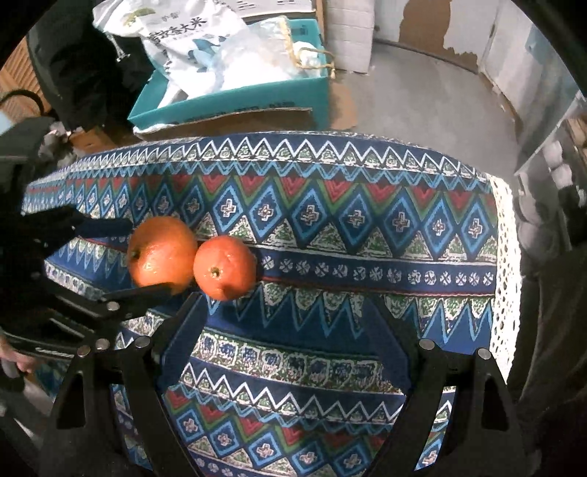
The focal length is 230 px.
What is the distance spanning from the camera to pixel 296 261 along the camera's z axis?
6.89 inches

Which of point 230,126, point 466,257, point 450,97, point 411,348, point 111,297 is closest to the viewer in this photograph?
point 411,348

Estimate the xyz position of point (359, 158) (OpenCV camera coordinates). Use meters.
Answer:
(0.062, -0.064, 0.171)

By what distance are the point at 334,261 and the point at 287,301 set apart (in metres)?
0.047

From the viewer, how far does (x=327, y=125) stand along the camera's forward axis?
0.354m

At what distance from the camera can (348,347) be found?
149mm

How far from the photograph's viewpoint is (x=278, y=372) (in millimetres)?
152

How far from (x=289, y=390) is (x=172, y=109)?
0.398 meters

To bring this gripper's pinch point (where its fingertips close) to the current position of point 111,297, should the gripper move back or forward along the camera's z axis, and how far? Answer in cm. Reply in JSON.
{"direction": "back", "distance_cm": 2.6}

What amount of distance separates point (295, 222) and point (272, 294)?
0.060m

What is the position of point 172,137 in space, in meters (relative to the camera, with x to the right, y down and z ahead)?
(-0.200, -0.181, 0.345)

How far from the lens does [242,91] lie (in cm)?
26.8

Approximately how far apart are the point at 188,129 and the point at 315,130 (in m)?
0.217

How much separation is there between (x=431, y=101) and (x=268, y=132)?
0.923 metres

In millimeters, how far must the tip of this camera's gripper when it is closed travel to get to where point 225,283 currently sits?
41

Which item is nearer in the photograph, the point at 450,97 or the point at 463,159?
the point at 463,159

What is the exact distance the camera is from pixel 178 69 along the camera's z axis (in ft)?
0.990

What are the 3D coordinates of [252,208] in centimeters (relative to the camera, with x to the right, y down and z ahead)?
(-2.6, -2.4, 18.8)

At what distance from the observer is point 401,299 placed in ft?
0.490

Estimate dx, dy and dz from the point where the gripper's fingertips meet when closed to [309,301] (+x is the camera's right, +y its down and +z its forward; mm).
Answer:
(18, 11, 37)

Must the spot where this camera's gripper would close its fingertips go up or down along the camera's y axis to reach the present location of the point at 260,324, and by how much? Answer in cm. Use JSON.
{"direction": "down", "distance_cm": 3.1}

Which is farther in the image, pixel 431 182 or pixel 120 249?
pixel 120 249

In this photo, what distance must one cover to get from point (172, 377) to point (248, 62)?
15.49 inches

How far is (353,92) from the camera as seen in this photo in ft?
2.348

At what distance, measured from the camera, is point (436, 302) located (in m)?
0.140

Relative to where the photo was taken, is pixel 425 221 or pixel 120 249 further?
pixel 120 249

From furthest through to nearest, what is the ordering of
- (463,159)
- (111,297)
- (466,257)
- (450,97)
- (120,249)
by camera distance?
(450,97), (463,159), (120,249), (466,257), (111,297)
